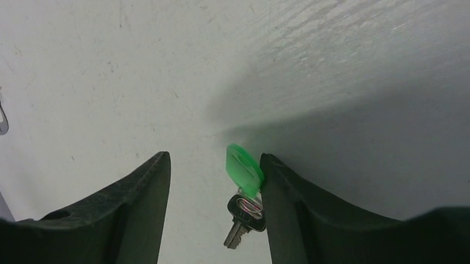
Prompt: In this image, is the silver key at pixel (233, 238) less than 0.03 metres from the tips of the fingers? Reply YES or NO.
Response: NO

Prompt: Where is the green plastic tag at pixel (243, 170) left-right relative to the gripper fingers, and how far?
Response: Right by 0.013 metres

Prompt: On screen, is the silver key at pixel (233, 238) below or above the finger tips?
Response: Below

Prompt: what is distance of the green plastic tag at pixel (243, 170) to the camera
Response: Around 0.135 metres

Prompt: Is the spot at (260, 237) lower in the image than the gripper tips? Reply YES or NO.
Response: YES

